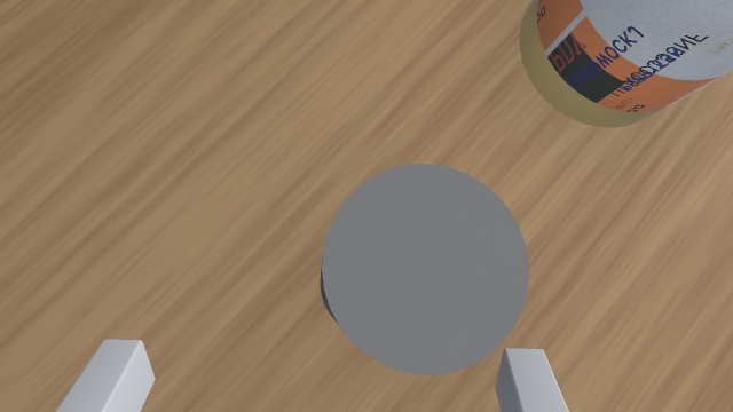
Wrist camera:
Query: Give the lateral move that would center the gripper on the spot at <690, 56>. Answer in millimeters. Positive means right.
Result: +92
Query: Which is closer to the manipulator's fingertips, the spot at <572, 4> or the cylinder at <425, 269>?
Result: cylinder at <425, 269>
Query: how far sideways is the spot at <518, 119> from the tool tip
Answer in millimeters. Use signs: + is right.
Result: +61
